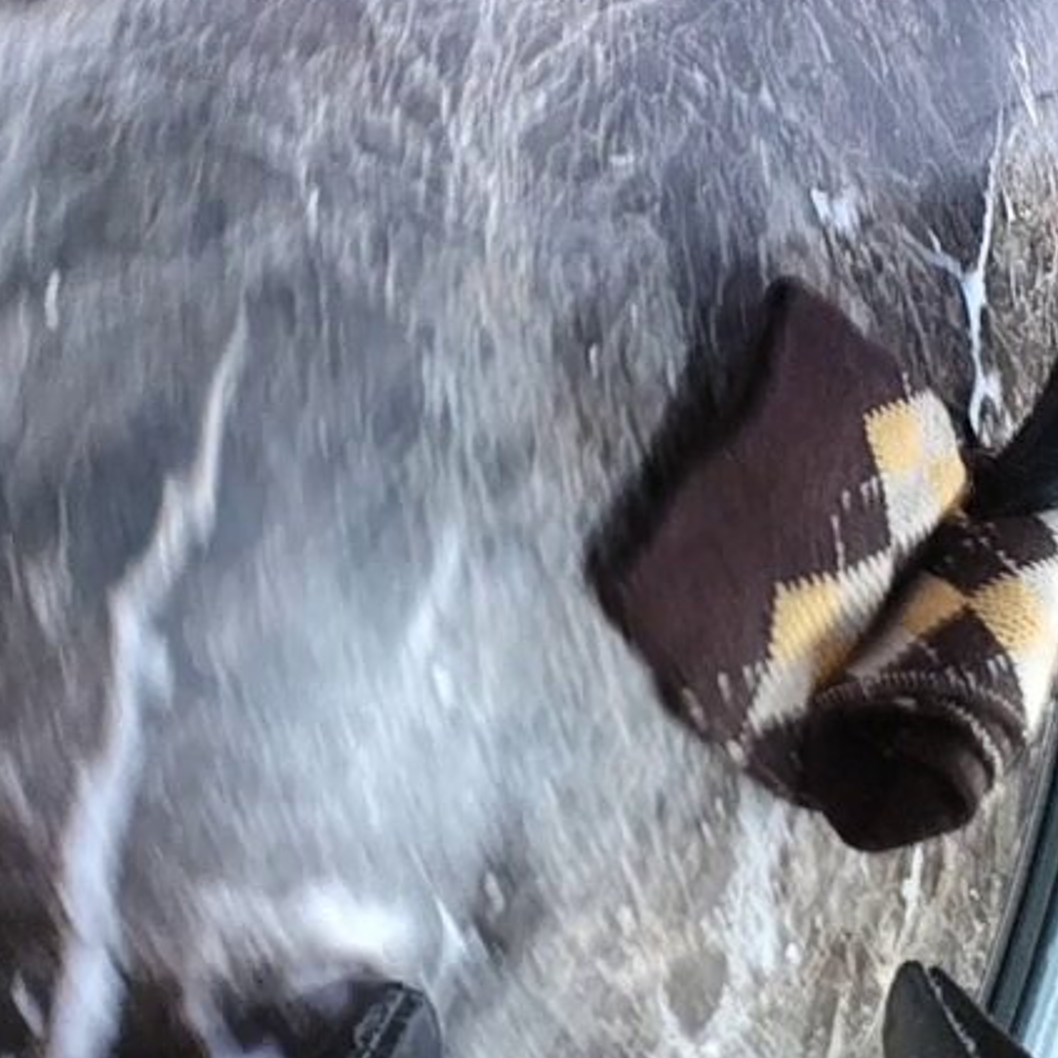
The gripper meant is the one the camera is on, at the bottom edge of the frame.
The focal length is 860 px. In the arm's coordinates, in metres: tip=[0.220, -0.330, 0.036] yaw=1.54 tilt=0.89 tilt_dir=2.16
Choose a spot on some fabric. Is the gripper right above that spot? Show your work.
Fabric: pixel (844, 631)
Where the gripper would land: (525, 954)
Offset right in the image: about 0.054 m
Offset up in the image: about 0.043 m
Image right, in the arm's axes = (cos(yaw), sin(yaw)) = (cos(1.54), sin(1.54)) = (0.031, 1.000)
Image up, in the arm's axes = (-sin(yaw), cos(yaw)) = (-1.000, 0.031)
Move = offset right * image right + offset up * image up = 0.054 * (0.031, 1.000) + 0.043 * (-1.000, 0.031) = (-0.041, 0.055) m
Target = tip + move = (0.220, -0.330) + (-0.041, 0.055) = (0.179, -0.275) m
Length of the move = sqrt((-0.041)^2 + 0.055^2) = 0.069 m
Lined up (within 0.02 m)? 0.069 >= 0.02, so no
